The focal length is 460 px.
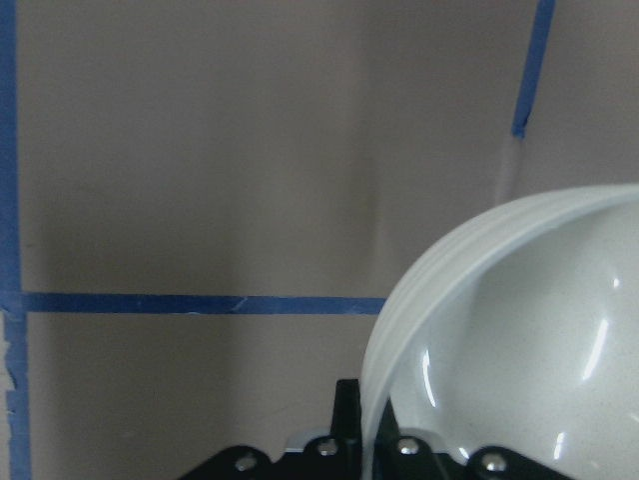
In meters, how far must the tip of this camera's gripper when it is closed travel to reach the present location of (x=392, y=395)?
0.04

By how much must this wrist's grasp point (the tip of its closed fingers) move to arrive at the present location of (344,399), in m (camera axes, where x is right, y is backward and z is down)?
(-0.005, 0.018, -0.009)

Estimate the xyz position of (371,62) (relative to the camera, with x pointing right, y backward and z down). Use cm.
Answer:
(2.4, -22.0, -8.5)

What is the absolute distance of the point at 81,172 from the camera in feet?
0.68

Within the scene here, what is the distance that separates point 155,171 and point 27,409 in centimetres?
13.6

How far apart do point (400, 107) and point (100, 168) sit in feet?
0.47

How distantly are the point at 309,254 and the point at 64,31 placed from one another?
145 mm

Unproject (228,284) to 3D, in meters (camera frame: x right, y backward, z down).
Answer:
(-0.047, -0.233, 0.021)

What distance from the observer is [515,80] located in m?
0.24

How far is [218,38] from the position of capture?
0.669 feet

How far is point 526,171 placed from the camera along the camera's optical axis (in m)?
0.25

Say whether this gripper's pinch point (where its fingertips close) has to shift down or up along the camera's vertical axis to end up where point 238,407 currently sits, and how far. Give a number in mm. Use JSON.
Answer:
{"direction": "down", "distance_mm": 33}

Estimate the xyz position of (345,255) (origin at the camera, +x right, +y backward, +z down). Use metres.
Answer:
(0.012, -0.243, 0.007)

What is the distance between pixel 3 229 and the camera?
8.09 inches

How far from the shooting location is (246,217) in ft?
0.74

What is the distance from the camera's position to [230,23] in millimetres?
203

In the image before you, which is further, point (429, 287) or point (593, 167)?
point (593, 167)

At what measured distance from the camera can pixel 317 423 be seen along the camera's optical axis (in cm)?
26.5

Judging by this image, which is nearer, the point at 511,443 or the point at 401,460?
the point at 401,460

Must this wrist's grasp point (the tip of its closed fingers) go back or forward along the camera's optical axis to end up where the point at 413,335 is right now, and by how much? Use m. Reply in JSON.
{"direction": "back", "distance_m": 0.022}

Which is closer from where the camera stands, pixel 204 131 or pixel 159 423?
pixel 204 131

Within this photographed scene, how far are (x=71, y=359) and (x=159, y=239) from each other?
0.244 feet

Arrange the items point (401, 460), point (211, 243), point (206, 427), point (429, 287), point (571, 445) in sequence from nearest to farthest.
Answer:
point (401, 460), point (429, 287), point (571, 445), point (211, 243), point (206, 427)

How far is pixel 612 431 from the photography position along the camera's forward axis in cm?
18.2

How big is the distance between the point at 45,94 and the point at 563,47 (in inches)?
9.79

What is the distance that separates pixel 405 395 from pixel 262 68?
0.16 metres

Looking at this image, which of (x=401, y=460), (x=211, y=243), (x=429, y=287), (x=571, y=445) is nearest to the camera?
(x=401, y=460)
